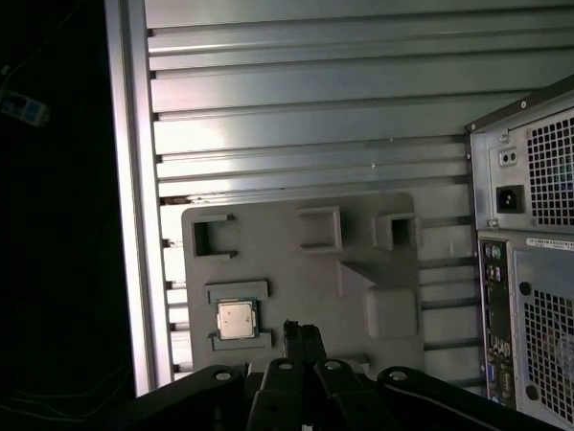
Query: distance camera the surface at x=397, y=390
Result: Roughly 10.2 cm.
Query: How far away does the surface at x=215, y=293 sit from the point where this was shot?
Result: Approximately 34.4 cm.
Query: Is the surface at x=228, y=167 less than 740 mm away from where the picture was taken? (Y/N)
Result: Y
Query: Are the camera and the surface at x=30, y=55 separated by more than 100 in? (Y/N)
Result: N
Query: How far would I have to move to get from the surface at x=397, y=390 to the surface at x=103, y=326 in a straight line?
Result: approx 127.2 cm
